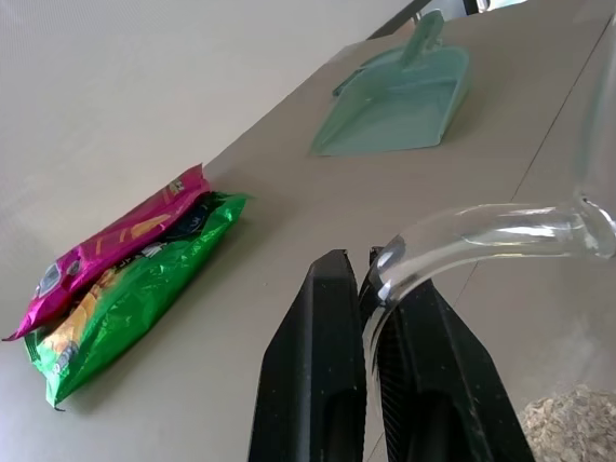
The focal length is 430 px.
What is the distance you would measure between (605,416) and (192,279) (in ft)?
0.901

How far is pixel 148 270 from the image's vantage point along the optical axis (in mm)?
320

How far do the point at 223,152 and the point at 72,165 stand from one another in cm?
20.3

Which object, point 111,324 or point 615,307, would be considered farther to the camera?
point 111,324

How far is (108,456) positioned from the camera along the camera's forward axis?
9.16 inches

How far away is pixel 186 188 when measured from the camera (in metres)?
0.425

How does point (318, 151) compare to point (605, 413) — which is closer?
point (605, 413)

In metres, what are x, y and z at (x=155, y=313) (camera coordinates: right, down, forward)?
(-0.110, 0.060, 0.308)

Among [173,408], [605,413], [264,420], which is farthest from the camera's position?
[173,408]

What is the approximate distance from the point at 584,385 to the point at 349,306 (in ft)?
0.416

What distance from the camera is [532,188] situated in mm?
236

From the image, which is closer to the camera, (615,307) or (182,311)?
(615,307)

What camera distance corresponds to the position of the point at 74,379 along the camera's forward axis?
0.284 m

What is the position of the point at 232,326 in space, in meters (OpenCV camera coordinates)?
(-0.048, 0.061, 0.273)

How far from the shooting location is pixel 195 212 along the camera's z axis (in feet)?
1.218

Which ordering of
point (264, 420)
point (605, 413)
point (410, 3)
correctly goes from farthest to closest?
point (410, 3)
point (605, 413)
point (264, 420)

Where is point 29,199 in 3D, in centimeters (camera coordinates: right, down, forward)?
(-34.7, -4.0, 53.0)

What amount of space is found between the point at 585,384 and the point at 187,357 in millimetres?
213

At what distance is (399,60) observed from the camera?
424 mm

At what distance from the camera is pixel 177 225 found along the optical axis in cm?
36.4

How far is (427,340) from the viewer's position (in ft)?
0.218

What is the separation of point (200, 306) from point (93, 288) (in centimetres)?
9.3

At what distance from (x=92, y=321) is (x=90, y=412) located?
0.061 meters
